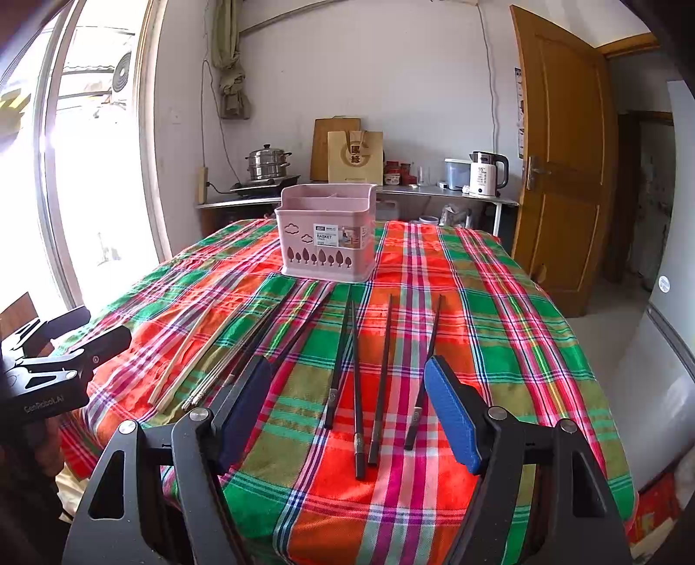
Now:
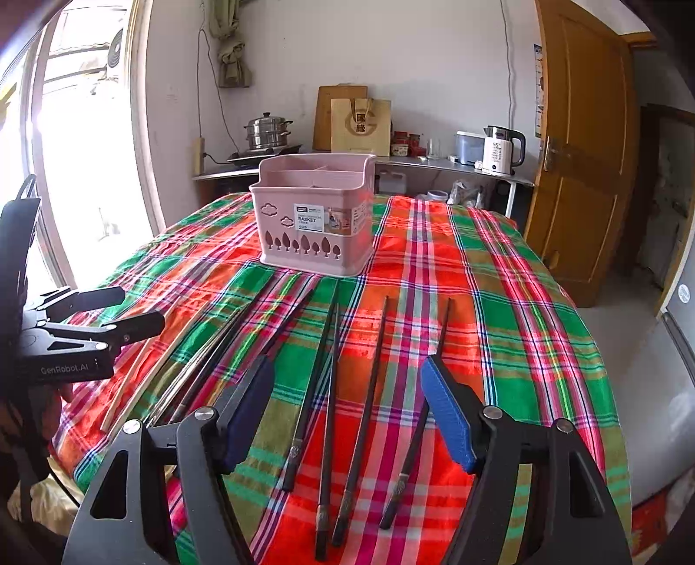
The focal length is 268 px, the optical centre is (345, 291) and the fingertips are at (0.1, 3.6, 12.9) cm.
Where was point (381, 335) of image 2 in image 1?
[389, 321]
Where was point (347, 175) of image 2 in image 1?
[355, 200]
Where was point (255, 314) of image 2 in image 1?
[285, 310]
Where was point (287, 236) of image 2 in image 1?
[307, 250]
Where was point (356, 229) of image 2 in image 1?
[363, 244]
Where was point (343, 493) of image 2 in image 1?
[373, 426]
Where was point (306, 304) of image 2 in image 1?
[326, 302]
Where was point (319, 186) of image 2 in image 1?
[332, 209]
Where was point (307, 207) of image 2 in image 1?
[325, 227]
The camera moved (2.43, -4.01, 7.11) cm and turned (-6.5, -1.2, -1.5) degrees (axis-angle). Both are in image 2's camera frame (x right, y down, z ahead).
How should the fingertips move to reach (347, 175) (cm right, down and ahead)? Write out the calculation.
Match in image 1: (355, 200)
Lens distortion: small
Corrected for the turn = (355, 200) rotated by (6.5, 1.2, 1.5) degrees = (364, 165)
Parallax in x = 364 - 347 = 17 px
Pixels from centre = 364 - 345 = 19 px
Depth = (focal length * move right - pixels from centre * move ahead) / parallax = (268 * 2.43 - 19 * 7.11) / 17 = (651.24 - 135.09) / 17 = 516.15 / 17 = 30.4 cm
Right of the camera ~ 0.3 cm
Down from the camera ~ -14.1 cm
From the fingertips = (right, down, depth) - fingertips = (0.3, -14.1, 30.4) - (0.1, 3.6, 12.9) = (0.2, -17.7, 17.5) cm
If I closed now, would that point be between the fingertips? no
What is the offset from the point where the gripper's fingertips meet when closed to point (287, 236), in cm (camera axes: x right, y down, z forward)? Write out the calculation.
Match in image 1: (307, 250)
Lens distortion: small
Corrected for the turn = (307, 250) rotated by (6.5, 1.2, 1.5) degrees = (313, 217)
Parallax in x = 313 - 287 = 26 px
Pixels from centre = 313 - 345 = -32 px
Depth = (focal length * move right - pixels from centre * move ahead) / parallax = (268 * 2.43 - (-32) * 7.11) / 26 = (651.24 - (-227.52)) / 26 = 878.76 / 26 = 33.8 cm
Right of the camera ~ -7.5 cm
Down from the camera ~ -7.2 cm
From the fingertips = (right, down, depth) - fingertips = (-7.5, -7.2, 33.8) - (0.1, 3.6, 12.9) = (-7.6, -10.8, 20.9) cm
If I closed now, would that point be between the fingertips? no
